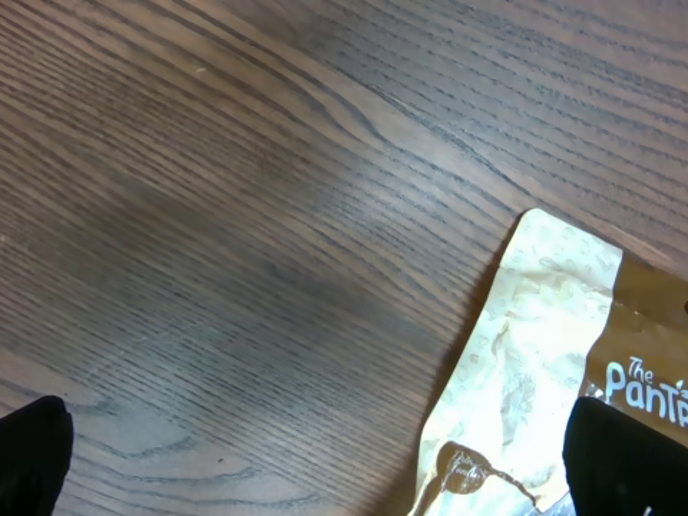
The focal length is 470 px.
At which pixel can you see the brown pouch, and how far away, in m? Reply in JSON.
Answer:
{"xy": [596, 373], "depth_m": 0.189}

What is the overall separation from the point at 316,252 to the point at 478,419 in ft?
0.319

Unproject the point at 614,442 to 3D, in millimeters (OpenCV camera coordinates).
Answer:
(46, 32, 83)

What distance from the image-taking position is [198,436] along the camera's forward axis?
0.200m

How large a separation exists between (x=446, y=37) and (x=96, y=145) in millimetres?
138

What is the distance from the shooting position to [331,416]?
7.96 inches

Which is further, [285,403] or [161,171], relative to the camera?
[285,403]

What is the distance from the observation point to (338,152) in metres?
0.180

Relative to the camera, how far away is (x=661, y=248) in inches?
7.79

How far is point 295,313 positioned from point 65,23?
0.139 meters

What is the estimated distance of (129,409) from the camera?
195mm

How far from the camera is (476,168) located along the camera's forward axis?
0.185 metres

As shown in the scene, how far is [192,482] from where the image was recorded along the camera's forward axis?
204 millimetres

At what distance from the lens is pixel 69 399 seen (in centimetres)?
19.2

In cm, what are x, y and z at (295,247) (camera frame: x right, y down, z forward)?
(-2.0, -0.4, 18.6)

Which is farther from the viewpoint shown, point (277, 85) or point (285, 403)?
point (285, 403)

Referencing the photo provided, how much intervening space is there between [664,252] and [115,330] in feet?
0.749

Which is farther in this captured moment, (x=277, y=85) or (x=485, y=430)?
(x=485, y=430)
